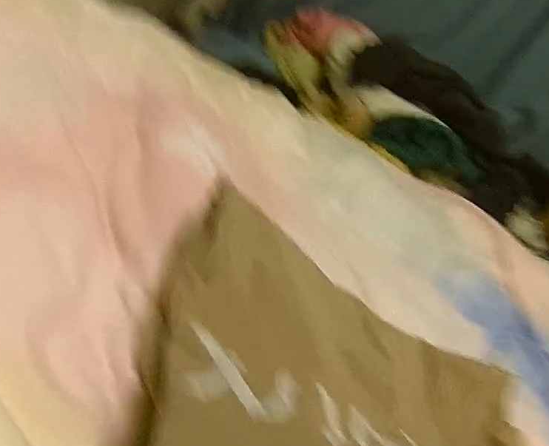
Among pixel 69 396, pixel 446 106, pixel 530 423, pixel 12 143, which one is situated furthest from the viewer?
pixel 446 106

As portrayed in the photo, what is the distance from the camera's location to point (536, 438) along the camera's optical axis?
0.423 m

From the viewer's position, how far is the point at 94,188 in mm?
339

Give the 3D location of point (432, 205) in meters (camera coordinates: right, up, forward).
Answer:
(0.192, 0.025, 0.657)

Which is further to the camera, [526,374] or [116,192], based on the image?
[526,374]

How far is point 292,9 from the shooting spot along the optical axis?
1.465 metres

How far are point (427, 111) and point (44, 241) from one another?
1094 mm

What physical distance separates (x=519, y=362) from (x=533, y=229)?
3.540 ft

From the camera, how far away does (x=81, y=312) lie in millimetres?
260

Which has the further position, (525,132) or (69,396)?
(525,132)

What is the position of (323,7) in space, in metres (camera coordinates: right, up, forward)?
(0.124, 0.617, 1.474)

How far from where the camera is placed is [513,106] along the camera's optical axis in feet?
5.174

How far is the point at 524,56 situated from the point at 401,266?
1304 mm

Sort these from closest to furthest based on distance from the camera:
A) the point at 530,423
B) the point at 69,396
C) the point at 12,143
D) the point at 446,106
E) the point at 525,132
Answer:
the point at 69,396, the point at 12,143, the point at 530,423, the point at 446,106, the point at 525,132

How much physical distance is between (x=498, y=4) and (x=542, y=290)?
1113 mm

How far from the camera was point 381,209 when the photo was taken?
1.864 ft

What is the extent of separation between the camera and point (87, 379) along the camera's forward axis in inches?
9.15

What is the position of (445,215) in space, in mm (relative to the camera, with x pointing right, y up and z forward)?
(209, 13, 654)

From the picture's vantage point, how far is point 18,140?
1.083 feet

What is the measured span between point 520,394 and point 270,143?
1.132ft

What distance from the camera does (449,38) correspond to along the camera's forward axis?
4.966 ft

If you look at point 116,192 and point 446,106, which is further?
point 446,106

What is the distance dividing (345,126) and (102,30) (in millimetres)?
792
